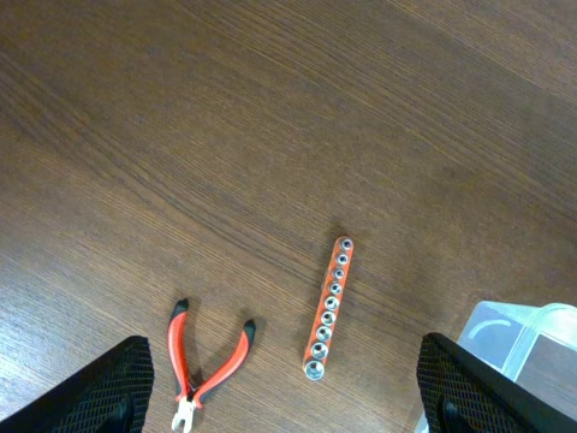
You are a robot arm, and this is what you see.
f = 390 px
Q: I need the approach-axis distance from the fingertips to the pliers.
a) 0.09 metres
b) 0.15 metres
c) 0.25 metres
d) 0.41 metres
A: b)
Q: For alignment with the pliers, what lateral step should the arm take?
a) right 0.08 metres
b) left 0.08 metres
A: b)
Q: Vertically, in the tool's frame, how far is it from the tool tip's line to the pliers?
a) down 0.21 metres
b) up 0.21 metres
A: a)
